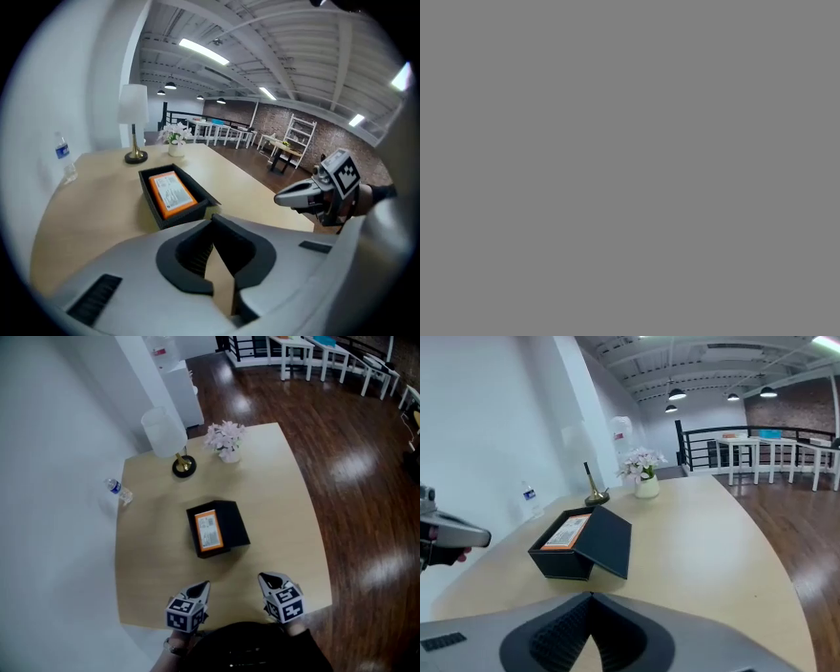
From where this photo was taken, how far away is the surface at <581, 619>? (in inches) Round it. The depth is 3 inches.
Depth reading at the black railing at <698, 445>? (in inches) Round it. I'd say 156 inches.
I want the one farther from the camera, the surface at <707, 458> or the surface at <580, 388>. The surface at <707, 458> is further away.
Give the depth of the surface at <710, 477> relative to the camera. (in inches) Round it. 29 inches.
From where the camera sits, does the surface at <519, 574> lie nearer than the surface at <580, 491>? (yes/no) Yes.
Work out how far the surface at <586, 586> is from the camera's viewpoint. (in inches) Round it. I'd say 10 inches.
